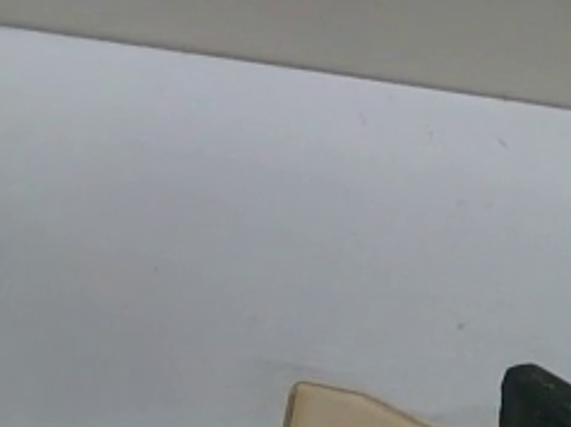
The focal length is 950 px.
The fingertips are 329 mm off the table.
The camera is 469 mm above the table.
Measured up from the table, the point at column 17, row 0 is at 25 mm.
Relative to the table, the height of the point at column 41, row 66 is 0 mm.
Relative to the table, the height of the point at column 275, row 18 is 42 mm.
